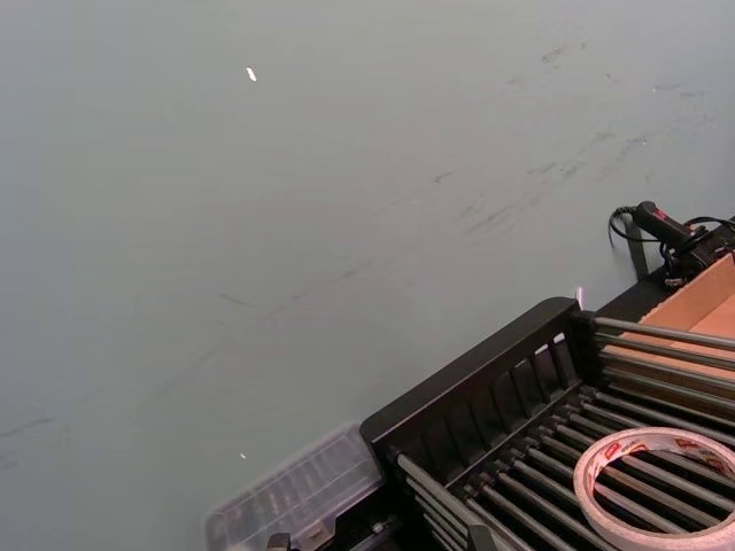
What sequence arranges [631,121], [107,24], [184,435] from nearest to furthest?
[107,24], [184,435], [631,121]

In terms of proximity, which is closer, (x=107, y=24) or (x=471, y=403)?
(x=107, y=24)

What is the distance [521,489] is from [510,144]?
0.329m

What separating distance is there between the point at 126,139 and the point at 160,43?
0.075m

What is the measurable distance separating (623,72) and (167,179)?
500 mm

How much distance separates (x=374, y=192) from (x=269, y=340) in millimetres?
165

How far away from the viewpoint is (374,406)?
1.510 ft

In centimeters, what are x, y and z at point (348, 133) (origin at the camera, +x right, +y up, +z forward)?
(-2.0, 12.4, 39.7)

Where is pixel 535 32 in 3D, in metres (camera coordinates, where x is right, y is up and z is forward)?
(0.166, 0.246, 0.456)

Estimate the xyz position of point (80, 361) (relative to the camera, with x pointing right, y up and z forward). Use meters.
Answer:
(-0.231, -0.068, 0.359)

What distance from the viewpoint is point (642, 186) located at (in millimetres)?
562

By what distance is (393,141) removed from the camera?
1.366ft

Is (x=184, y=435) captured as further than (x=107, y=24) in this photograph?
Yes

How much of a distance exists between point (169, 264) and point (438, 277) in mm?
250

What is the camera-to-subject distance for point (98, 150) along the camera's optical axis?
1.097 ft

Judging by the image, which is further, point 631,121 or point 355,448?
point 631,121

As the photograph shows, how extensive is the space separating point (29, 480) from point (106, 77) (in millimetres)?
323

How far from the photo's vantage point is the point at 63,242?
0.339 metres

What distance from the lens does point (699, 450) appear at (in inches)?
12.50

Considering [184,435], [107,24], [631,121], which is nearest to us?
[107,24]

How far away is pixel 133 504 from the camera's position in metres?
0.396

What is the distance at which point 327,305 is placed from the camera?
422mm

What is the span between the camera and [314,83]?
376mm
